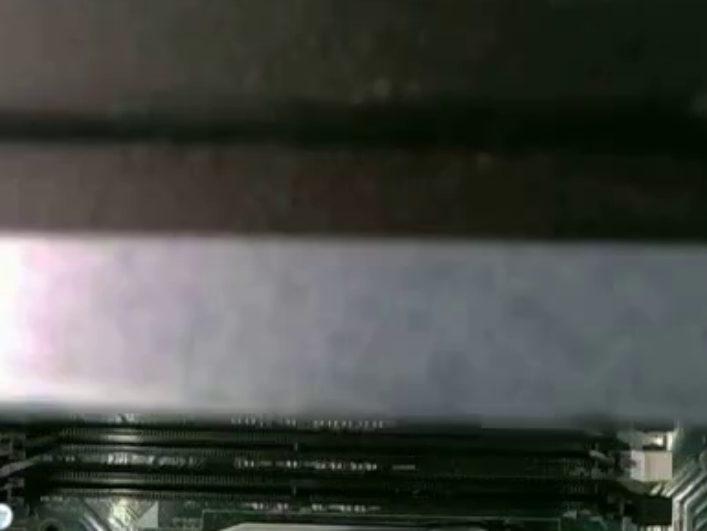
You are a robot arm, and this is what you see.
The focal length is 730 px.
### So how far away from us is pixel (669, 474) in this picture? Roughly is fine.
6 inches

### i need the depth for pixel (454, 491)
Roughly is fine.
7 inches

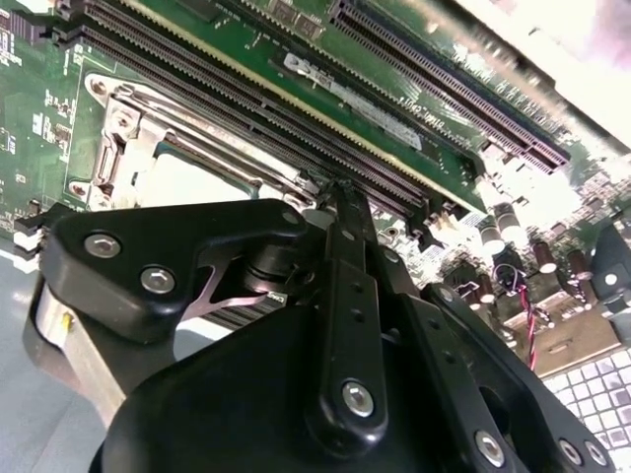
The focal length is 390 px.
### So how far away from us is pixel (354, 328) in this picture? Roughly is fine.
3 inches

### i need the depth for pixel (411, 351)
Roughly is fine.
3 inches

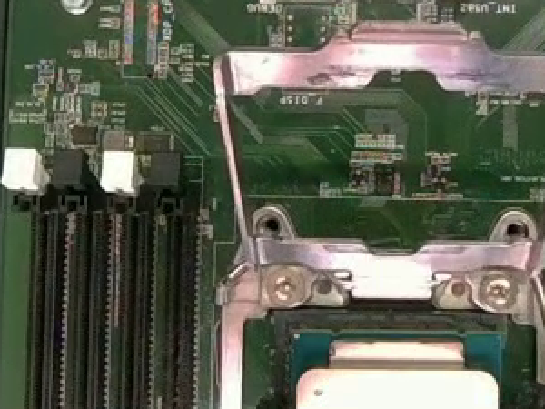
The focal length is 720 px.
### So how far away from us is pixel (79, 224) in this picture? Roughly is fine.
7 inches

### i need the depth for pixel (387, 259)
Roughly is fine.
6 inches

